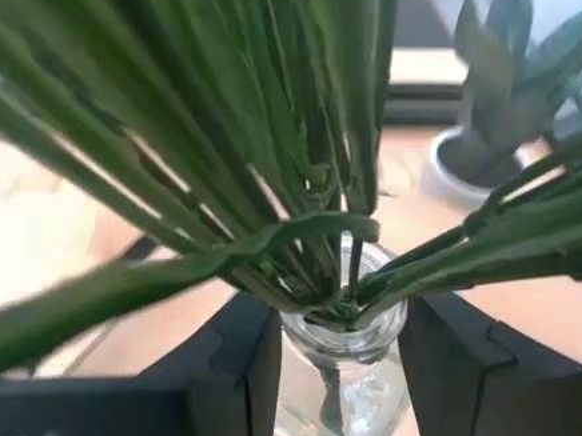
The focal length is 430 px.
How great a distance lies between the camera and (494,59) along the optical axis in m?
0.29

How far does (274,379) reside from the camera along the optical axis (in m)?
0.08

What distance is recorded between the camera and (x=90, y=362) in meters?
0.33

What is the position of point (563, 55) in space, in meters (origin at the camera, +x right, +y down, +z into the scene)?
(0.177, -0.105, 0.276)

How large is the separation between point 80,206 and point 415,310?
0.42m

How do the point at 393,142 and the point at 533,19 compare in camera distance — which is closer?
the point at 533,19

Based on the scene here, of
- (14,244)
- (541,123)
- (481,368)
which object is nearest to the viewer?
(481,368)

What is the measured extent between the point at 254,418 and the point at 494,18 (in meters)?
0.30

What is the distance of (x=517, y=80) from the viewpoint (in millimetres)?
292

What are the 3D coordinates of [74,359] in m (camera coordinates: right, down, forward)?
(-0.163, 0.107, 0.327)

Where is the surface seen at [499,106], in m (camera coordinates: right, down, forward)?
(0.151, -0.081, 0.311)

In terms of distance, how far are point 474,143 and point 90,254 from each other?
1.154 ft

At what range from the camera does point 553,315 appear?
0.38m

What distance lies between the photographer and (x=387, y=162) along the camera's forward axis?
1.626ft

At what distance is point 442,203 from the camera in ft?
1.38

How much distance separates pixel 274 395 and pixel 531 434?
4.8 centimetres

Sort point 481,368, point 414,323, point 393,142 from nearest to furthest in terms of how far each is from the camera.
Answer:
point 481,368
point 414,323
point 393,142

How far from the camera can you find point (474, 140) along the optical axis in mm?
360

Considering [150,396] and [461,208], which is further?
[461,208]

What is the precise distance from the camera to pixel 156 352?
339 millimetres

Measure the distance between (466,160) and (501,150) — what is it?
0.05 metres

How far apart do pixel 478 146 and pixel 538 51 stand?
9.7 cm

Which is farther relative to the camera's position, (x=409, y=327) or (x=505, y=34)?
(x=505, y=34)
